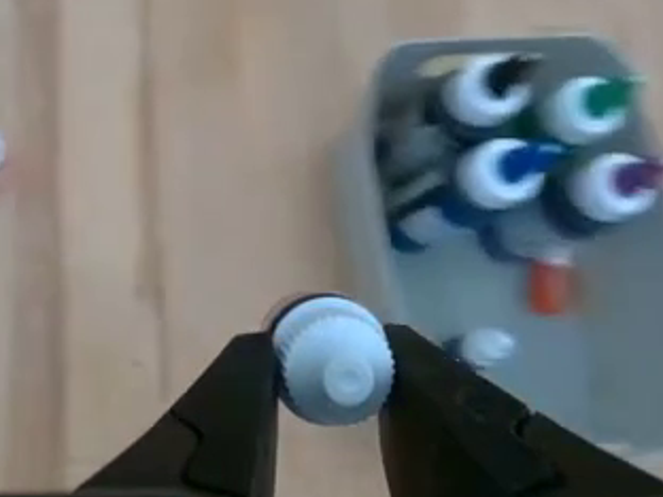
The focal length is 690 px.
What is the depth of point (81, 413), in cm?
31.5
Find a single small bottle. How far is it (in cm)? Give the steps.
Location: (328, 360)
Opposite edges: (322, 295), (347, 424)
Size in pixels = sqrt((347 - 322)^2 + (424 - 295)^2) = 131 px
Real size: about 1.8 cm
Distance from the camera = focal length * real size / size in pixels = 690 * 1.8 / 131 = 9.5 cm
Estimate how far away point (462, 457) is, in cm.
6.9
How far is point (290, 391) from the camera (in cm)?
8.9
